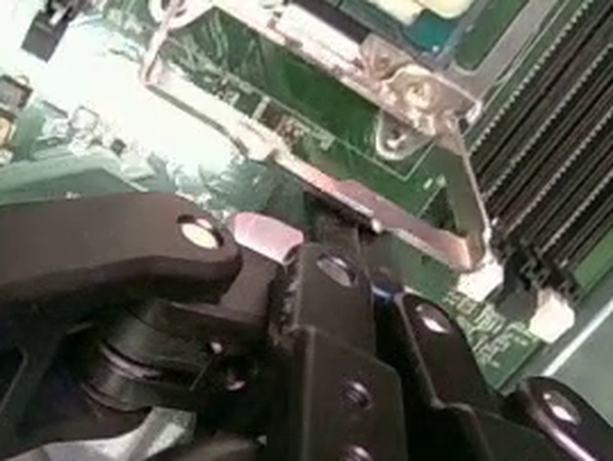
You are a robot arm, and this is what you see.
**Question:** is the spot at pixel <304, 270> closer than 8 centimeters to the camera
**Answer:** no

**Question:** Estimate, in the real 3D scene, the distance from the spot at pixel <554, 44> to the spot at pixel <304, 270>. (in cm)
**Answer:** 9.8 centimeters

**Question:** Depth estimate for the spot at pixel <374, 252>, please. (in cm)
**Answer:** 14.9 centimeters

